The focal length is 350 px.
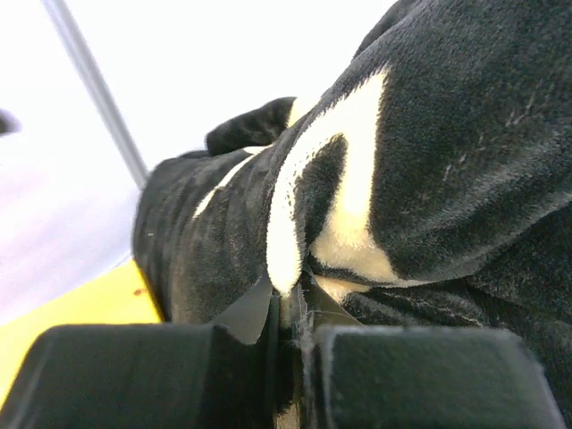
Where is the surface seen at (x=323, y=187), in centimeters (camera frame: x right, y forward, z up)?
(1.0, 10.6, 0.9)

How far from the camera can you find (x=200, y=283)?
17.7 centimetres

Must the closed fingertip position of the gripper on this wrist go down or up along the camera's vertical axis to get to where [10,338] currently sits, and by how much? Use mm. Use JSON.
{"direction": "down", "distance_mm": 113}

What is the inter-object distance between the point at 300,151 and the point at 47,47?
626mm

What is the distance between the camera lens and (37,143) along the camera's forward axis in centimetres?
57.3

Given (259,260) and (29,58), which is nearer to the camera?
(259,260)

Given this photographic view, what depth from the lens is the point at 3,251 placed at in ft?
1.918

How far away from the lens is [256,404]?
0.185ft

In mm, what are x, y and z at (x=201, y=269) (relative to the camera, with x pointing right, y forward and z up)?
(-45, 179, -26)

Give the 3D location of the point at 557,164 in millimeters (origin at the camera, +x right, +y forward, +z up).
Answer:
(59, 76, 12)

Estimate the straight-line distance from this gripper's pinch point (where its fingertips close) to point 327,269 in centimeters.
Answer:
3.2

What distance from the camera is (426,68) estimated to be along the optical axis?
0.085 m

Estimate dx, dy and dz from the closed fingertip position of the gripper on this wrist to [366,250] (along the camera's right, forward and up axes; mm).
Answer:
(24, -43, 9)

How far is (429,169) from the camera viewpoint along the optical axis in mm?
90

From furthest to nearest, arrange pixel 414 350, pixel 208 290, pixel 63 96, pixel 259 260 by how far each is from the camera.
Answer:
pixel 63 96
pixel 208 290
pixel 259 260
pixel 414 350

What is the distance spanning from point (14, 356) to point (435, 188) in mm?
452

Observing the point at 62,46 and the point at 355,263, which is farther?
the point at 62,46

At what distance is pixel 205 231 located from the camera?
7.40 inches

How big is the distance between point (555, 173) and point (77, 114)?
70.6 centimetres

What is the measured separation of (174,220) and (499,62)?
0.228m

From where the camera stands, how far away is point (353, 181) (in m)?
0.102

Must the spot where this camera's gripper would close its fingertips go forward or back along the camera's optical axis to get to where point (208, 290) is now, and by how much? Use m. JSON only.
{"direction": "forward", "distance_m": 0.023}

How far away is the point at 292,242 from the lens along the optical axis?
4.22 inches

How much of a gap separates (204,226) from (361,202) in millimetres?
113

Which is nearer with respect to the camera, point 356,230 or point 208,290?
point 356,230

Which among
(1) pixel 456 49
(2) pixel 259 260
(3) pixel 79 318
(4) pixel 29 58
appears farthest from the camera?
(4) pixel 29 58

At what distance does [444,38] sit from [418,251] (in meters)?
0.055
